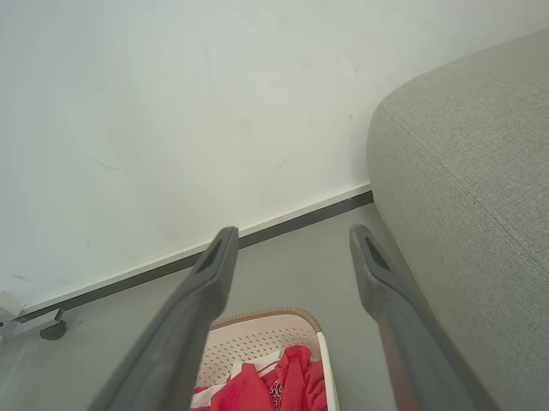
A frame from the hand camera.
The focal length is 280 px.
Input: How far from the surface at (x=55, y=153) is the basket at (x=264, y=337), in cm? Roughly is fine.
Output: 61
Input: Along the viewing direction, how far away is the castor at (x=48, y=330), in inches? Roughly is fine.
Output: 33
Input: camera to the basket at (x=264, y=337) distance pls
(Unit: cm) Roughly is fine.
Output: 50
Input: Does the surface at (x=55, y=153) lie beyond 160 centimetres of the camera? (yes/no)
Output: no
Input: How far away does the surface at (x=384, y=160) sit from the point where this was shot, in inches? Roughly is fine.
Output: 18
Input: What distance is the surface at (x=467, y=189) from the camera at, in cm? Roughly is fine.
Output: 27
